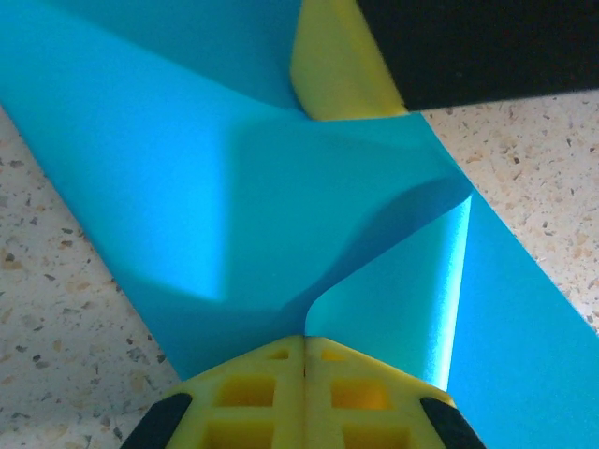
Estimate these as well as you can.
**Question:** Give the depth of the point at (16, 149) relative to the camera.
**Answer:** 9.1 centimeters.

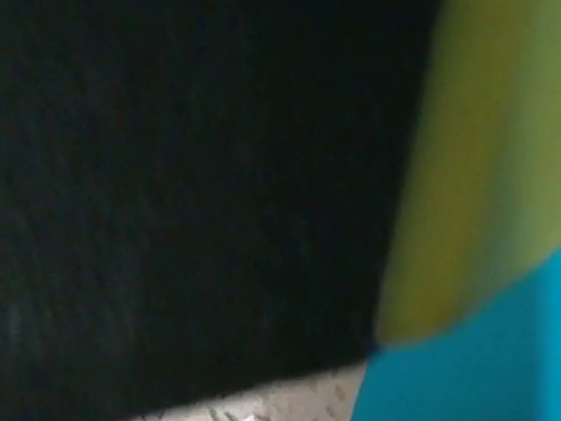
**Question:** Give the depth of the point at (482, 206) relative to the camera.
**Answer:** 3.7 centimeters.

